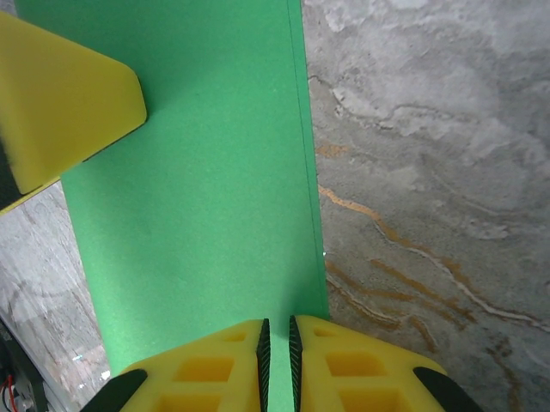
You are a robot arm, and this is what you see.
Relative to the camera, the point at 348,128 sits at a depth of 72 millimeters.
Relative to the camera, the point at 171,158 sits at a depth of 103 millimeters.
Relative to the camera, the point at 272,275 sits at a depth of 92 millimeters.
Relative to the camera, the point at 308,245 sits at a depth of 84 millimeters.
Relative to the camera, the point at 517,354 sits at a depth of 61 millimeters.
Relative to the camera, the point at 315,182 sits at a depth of 80 millimeters.
